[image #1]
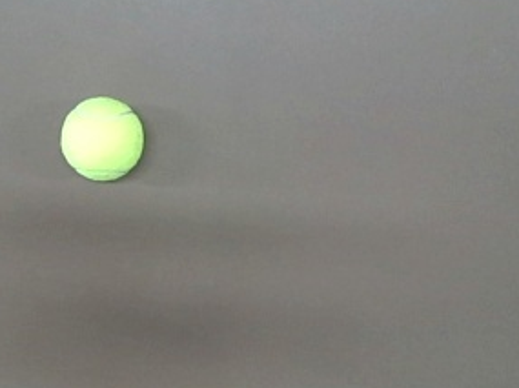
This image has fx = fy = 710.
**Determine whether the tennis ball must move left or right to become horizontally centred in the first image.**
right

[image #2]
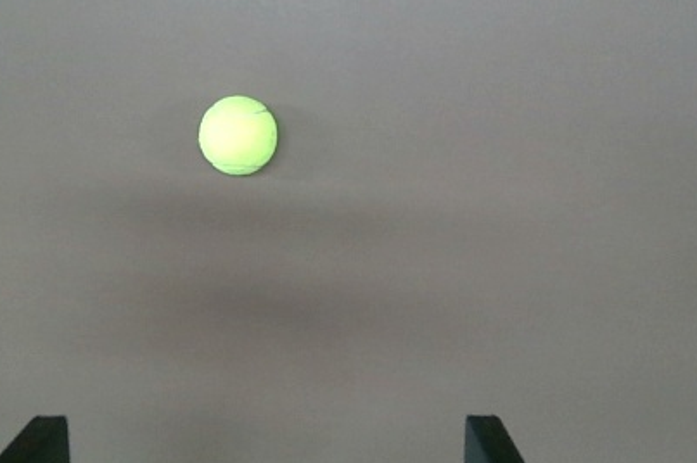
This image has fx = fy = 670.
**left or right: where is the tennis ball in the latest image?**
left

